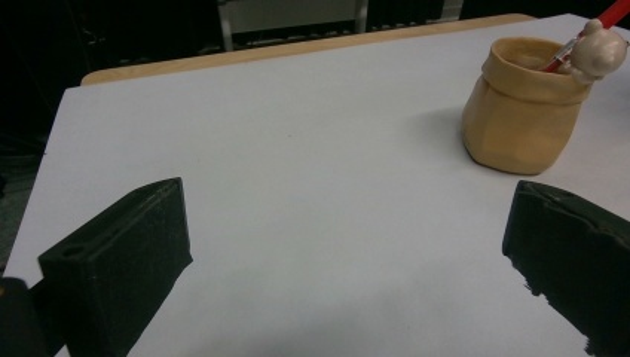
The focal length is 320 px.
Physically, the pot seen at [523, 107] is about 0.110 metres in length.
